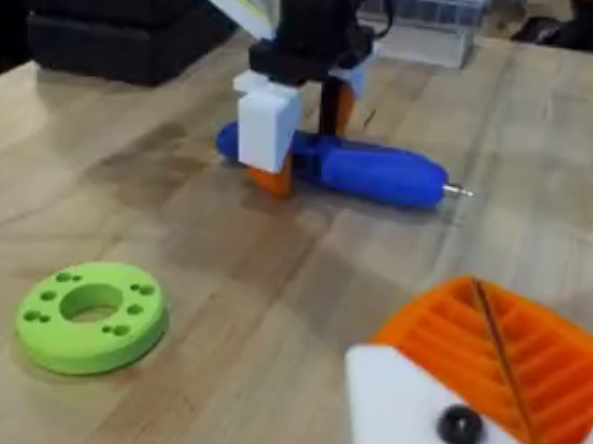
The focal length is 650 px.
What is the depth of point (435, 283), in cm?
46.3
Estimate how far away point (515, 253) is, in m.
0.498
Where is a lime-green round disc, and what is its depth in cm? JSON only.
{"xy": [79, 341], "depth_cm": 37.5}
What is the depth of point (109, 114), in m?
0.668
